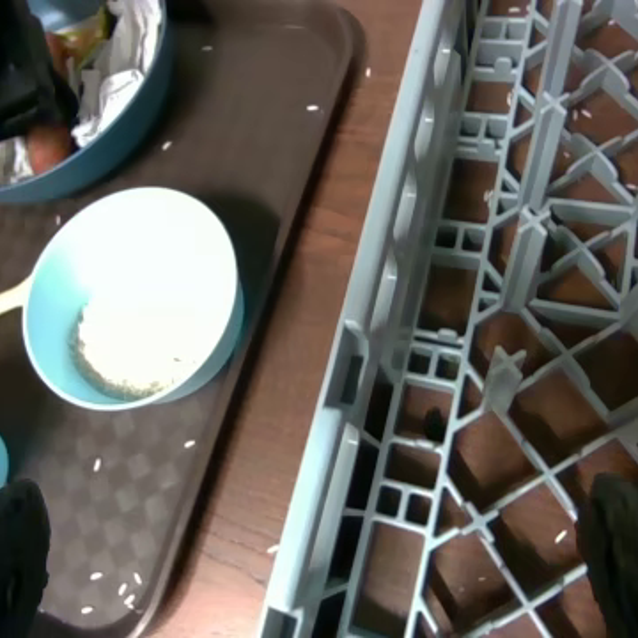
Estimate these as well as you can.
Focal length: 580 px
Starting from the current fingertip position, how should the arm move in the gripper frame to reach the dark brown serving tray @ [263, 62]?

left 0.029 m, then up 0.066 m, then forward 0.344 m

